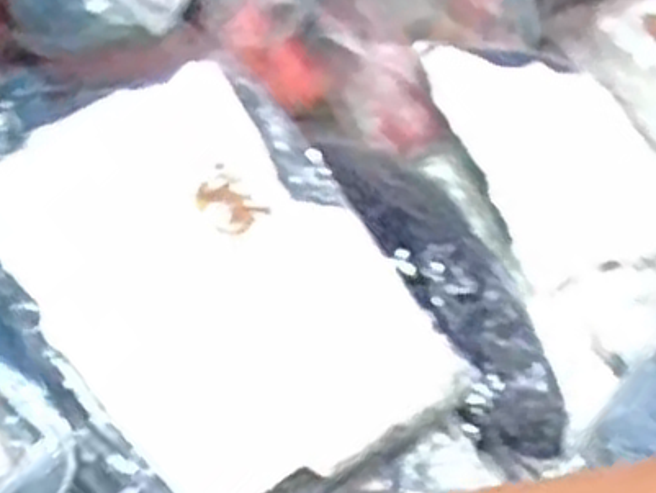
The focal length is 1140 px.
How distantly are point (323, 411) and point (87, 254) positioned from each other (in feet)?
0.54

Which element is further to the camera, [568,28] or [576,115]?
[568,28]

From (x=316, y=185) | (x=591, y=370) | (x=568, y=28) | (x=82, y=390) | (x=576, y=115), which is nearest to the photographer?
(x=82, y=390)

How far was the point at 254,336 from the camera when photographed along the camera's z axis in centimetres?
66.2

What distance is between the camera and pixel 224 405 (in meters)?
0.65

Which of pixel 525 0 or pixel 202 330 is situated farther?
pixel 525 0

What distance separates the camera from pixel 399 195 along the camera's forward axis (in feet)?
2.61

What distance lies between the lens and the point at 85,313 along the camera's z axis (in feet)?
2.13

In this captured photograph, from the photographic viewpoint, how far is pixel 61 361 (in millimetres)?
636

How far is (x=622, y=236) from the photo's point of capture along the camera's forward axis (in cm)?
90.6

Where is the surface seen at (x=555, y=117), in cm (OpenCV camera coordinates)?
(18.9, -10.7, 95.5)

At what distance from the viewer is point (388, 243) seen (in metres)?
0.75

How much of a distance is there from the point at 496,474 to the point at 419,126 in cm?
28.5

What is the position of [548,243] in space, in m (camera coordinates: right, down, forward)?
(0.164, -0.002, 0.852)

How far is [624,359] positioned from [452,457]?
0.705 ft

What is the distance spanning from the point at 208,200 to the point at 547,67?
401mm

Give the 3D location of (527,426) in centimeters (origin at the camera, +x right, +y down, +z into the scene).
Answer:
(12.7, 11.4, 72.0)

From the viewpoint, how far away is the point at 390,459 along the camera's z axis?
2.313 feet

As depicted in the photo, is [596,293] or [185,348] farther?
[596,293]

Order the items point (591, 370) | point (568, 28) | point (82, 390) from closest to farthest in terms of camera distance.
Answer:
point (82, 390) → point (591, 370) → point (568, 28)

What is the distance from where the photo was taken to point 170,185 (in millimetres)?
681

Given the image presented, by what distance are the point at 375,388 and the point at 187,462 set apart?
11.7 cm

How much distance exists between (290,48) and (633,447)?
0.38m
